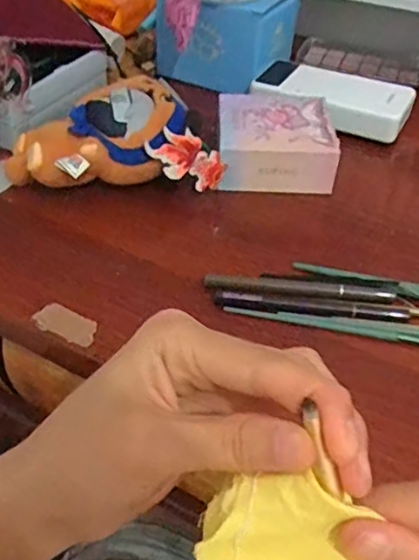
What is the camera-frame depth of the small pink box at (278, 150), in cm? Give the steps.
Edge pixels: (219, 143), (339, 143)
Actual size parallel to the image plane: about 10.4 cm
Size in the image = 339 - 219 = 120 px
Focal length: about 600 px
Depth = focal length * actual size / size in the image = 600 * 10.4 / 120 = 52.0 cm
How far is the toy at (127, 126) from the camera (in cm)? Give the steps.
Edge pixels: (2, 162), (226, 167)
Actual size parallel to the image plane: about 17.9 cm
Size in the image = sqrt((226 - 2)^2 + (167 - 162)^2) = 224 px
Depth = focal length * actual size / size in the image = 600 * 17.9 / 224 = 47.9 cm
